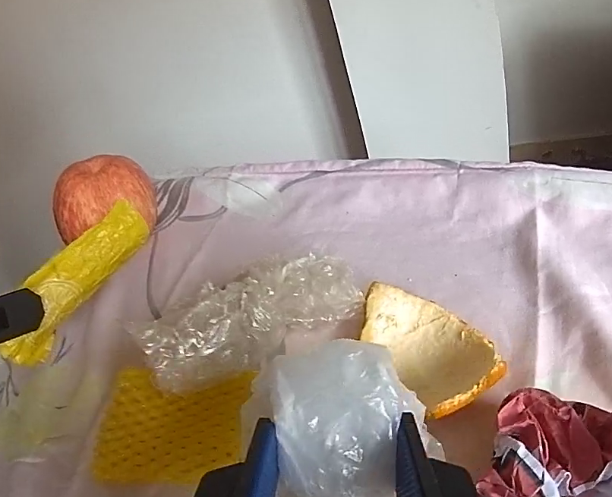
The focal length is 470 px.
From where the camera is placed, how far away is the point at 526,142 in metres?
1.073

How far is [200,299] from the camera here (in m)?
0.194

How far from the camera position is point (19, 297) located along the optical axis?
0.172m

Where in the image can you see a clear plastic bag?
(336, 416)

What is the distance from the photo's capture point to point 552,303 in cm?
19.2

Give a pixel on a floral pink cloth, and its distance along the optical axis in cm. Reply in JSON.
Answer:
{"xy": [598, 281], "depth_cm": 19.2}

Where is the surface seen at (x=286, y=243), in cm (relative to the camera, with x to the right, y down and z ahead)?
(-1.2, -0.3, 28.4)

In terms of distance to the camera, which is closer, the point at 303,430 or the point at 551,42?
the point at 303,430

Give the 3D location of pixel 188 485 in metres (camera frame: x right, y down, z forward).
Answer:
(-0.051, 0.098, 0.174)

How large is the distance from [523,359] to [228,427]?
0.421 feet

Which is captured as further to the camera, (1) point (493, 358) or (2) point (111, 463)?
(2) point (111, 463)

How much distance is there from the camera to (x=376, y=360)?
118 mm

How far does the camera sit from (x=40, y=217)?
1.054m

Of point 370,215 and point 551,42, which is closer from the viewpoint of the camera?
point 370,215

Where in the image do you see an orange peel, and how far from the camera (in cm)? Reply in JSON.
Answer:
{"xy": [430, 341], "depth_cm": 19.1}

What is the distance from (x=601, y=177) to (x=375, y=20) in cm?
58.0

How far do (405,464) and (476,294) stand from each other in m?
0.136

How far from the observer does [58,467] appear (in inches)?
7.76

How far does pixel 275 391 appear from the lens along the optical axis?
111 mm

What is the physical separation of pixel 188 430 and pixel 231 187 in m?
0.195
